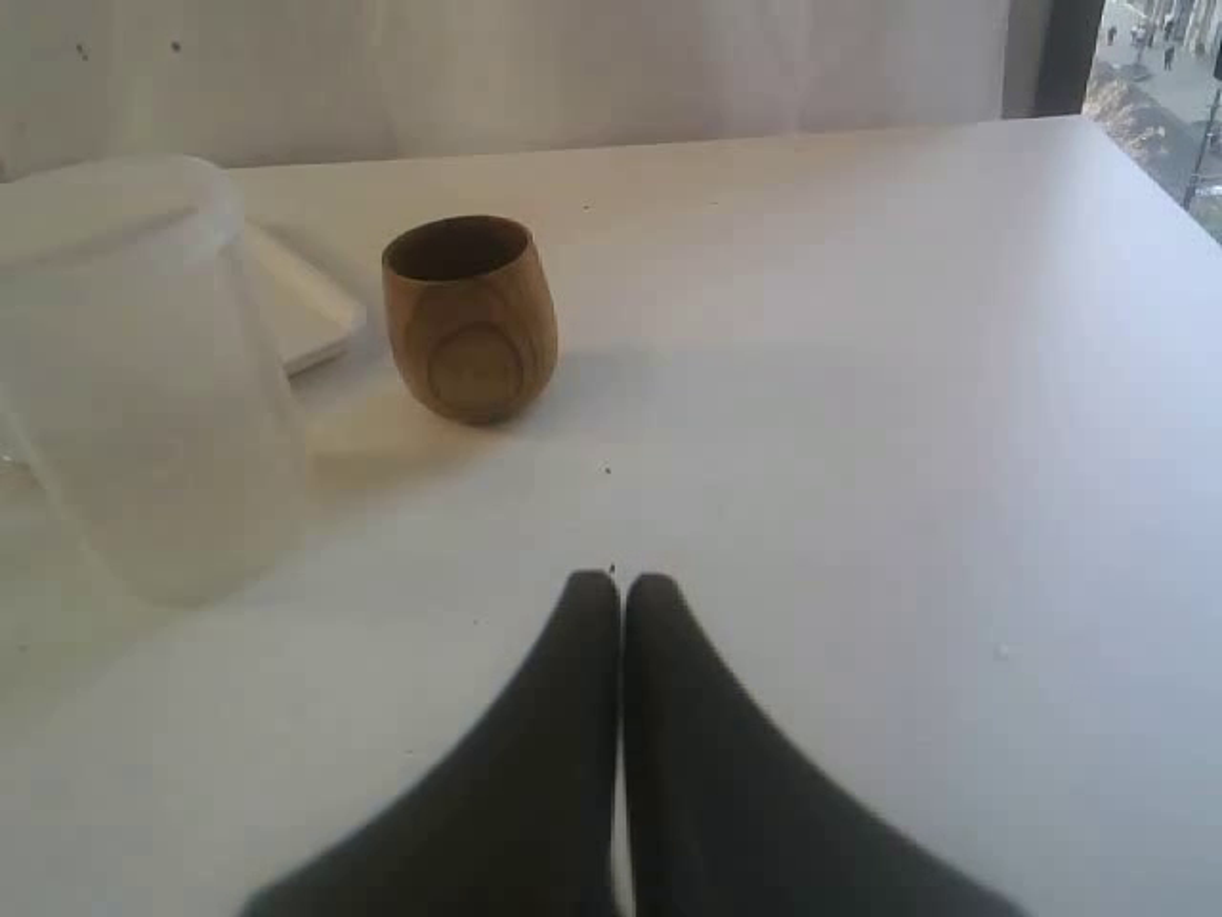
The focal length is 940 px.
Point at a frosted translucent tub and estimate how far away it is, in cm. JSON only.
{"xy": [142, 373], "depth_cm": 31.7}
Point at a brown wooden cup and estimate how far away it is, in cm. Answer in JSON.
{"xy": [470, 314], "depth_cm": 42.0}
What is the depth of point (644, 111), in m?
0.765
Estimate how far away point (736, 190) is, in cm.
69.0
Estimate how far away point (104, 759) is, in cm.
32.6
